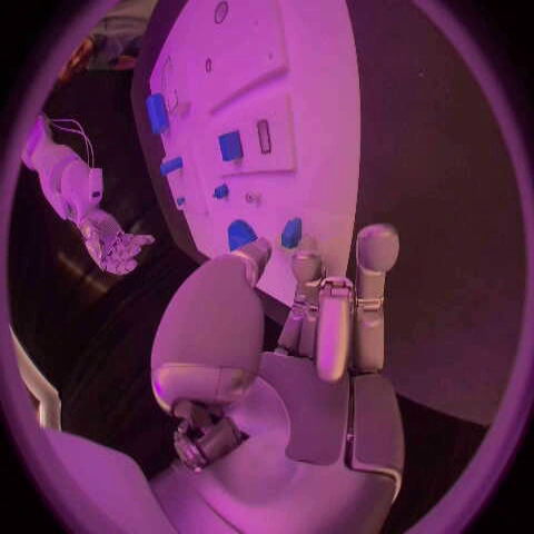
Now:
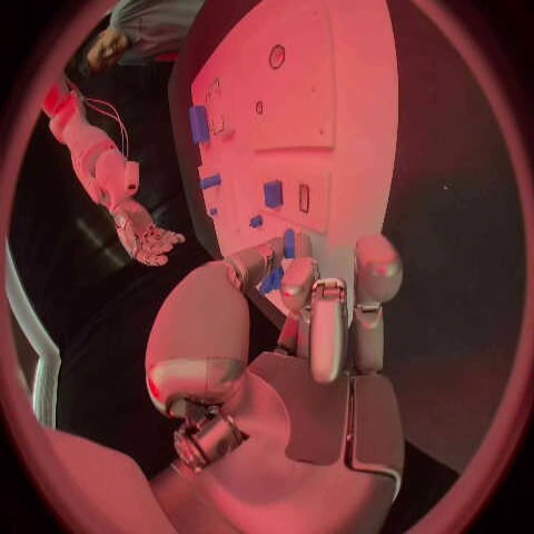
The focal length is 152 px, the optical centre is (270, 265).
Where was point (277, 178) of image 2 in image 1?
[234, 129]
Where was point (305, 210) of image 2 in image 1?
[267, 151]
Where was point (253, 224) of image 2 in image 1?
[217, 194]
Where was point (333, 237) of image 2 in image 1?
[304, 171]
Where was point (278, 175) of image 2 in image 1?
[235, 125]
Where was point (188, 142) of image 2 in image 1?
[152, 139]
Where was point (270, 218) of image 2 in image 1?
[234, 179]
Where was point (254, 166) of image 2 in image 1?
[210, 129]
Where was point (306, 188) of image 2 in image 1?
[264, 123]
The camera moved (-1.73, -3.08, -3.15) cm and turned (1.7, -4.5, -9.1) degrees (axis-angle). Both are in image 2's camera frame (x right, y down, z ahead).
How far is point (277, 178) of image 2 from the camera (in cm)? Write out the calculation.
Same point in image 1: (234, 129)
Lens distortion: too large to triangulate
Estimated depth ≈ 16.7 cm
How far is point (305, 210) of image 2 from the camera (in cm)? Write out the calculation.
Same point in image 1: (267, 151)
Lens distortion: too large to triangulate
Estimated depth ≈ 15.4 cm
